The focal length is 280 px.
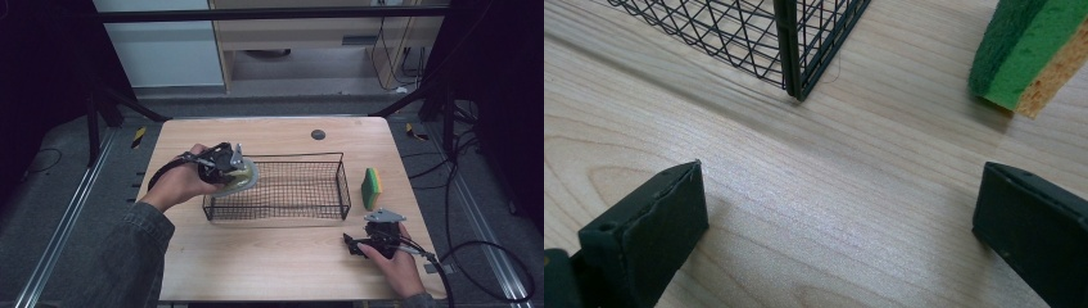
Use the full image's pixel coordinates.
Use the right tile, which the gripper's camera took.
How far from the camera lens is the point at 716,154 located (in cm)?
10.8

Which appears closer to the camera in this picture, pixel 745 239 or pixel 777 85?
pixel 745 239

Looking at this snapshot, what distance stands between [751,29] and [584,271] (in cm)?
12.0

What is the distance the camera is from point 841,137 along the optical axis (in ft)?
0.36

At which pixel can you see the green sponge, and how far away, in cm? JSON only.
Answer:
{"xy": [1026, 51], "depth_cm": 8.7}

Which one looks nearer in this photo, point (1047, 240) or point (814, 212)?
point (1047, 240)

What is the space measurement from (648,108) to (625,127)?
0.039 feet

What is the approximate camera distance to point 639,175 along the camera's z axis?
0.343 feet

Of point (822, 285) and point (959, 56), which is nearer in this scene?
point (822, 285)

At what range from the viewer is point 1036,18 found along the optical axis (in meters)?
0.08

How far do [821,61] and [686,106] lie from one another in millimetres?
63

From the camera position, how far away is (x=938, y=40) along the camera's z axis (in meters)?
0.14

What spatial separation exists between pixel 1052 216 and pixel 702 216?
0.289 ft

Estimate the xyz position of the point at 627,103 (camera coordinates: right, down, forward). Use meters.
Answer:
(-0.081, -0.022, 0.119)

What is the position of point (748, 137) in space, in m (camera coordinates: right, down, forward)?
(-0.027, -0.006, 0.111)

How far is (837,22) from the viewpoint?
134 millimetres

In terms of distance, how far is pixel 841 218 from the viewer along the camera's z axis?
0.317 feet

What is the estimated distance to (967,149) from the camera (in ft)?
0.35
